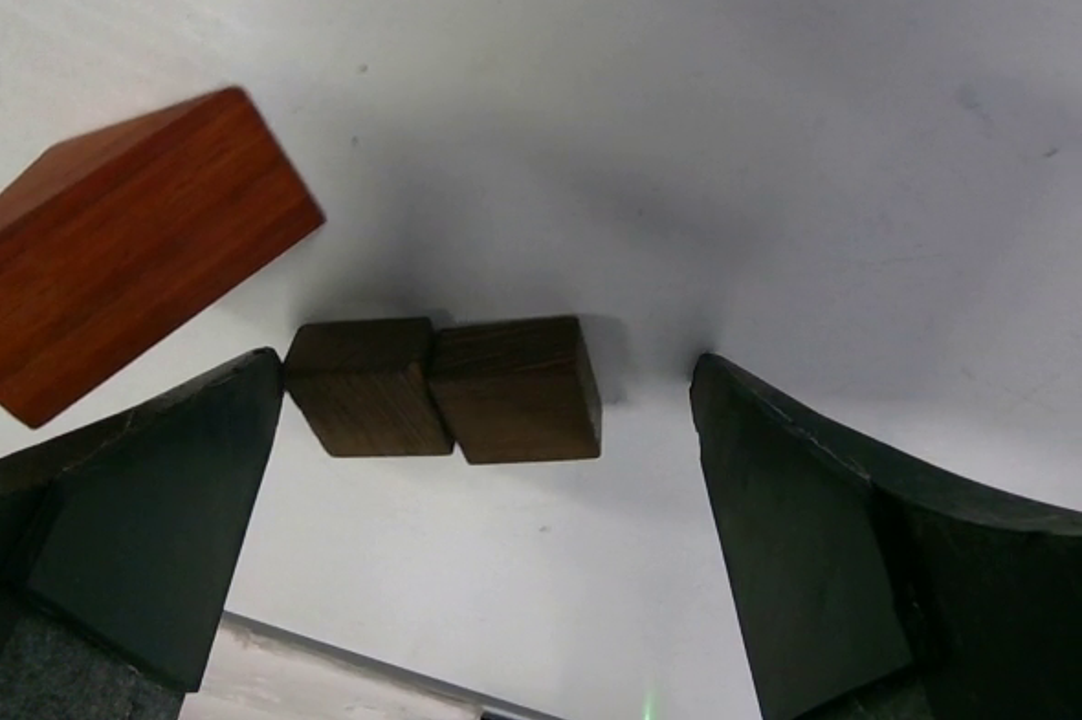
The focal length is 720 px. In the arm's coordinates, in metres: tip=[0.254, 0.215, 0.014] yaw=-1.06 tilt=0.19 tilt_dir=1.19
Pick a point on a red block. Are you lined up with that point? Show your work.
Red block: pixel (110, 279)
Spot straight below the gripper: (484, 367)
Error right in the picture ≈ -0.055 m
Error up in the picture ≈ 0.037 m
Picture right, in the arm's axes = (cos(yaw), sin(yaw)) = (cos(-1.06), sin(-1.06)) = (0.489, -0.872)
Picture up, in the arm's axes = (-sin(yaw), cos(yaw)) = (0.872, 0.489)
Move = error right × picture right + error up × picture up = -0.055 × (0.489, -0.872) + 0.037 × (0.872, 0.489) = (0.005, 0.066) m
Target = tip + move = (0.254, 0.215) + (0.005, 0.066) = (0.259, 0.281) m
Distance to move = √(0.005² + 0.066²) = 0.066 m
Lined up (within 0.02 m)? 0.066 ≥ 0.02, so no
